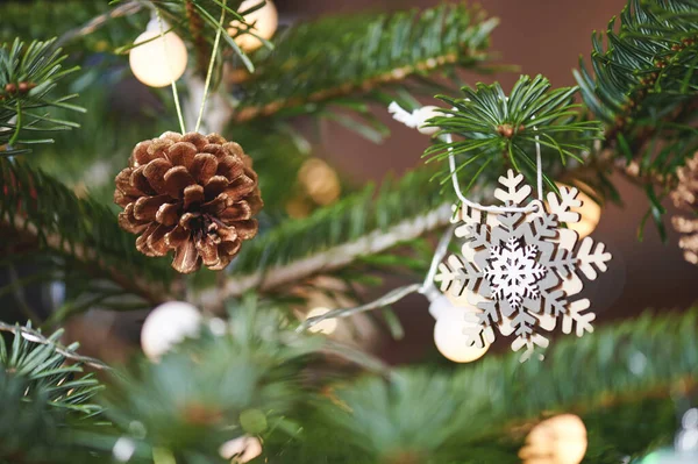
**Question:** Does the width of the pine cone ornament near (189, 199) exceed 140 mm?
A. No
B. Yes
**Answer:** A

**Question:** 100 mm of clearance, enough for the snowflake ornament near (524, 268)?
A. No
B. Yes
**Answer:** B

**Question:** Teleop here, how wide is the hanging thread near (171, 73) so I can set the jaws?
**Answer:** 1 mm

